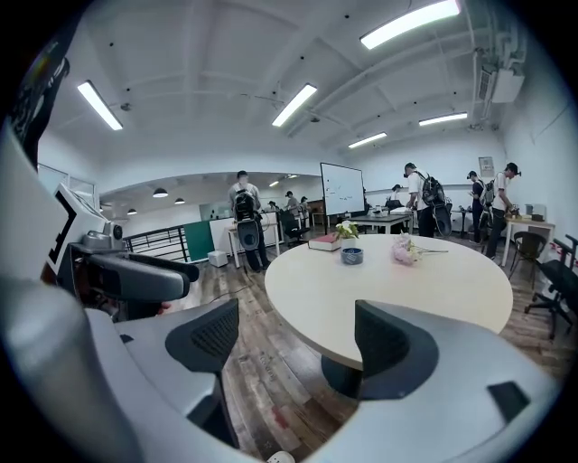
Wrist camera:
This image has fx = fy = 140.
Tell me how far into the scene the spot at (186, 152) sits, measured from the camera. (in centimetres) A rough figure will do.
That's 263 cm.

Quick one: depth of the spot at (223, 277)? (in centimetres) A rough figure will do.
About 222 cm.

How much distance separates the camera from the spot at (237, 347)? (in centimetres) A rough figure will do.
The camera is 89 cm from the spot at (237, 347).

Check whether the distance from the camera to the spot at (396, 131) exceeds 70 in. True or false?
true

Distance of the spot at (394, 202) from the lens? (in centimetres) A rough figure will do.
Somewhere near 268 cm.

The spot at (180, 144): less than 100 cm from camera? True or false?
false

